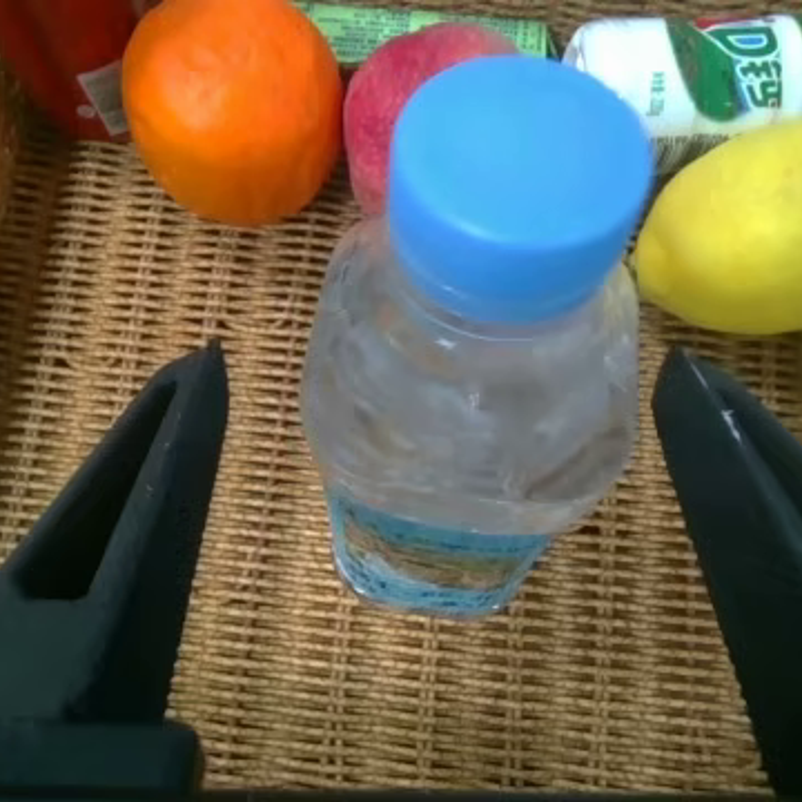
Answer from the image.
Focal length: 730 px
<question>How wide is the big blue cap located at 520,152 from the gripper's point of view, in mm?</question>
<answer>30 millimeters</answer>
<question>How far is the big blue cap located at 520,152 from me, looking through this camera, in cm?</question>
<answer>9 centimeters</answer>
